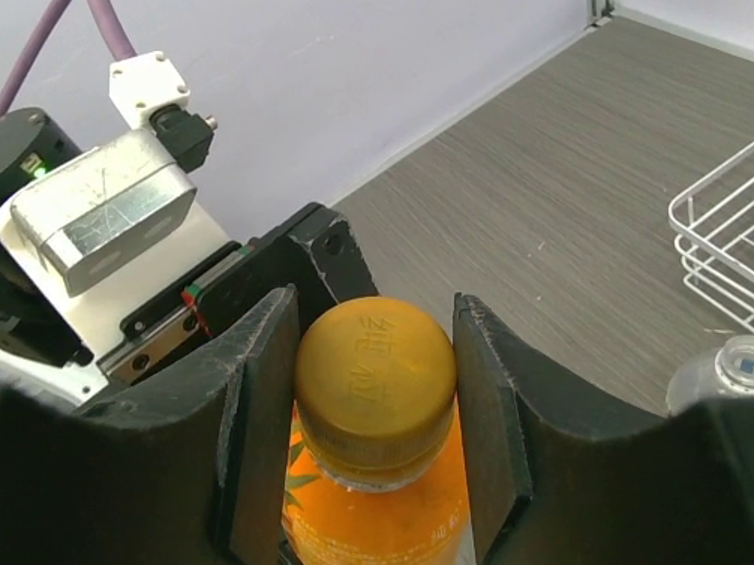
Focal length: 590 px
**Is the cap at pixel 375,360 wider than 0.06 m across?
A. No
B. Yes**
A

**Which direction on screen, down or up, brings the cap at pixel 375,360 to the orange bottle?
A. down
B. up**
A

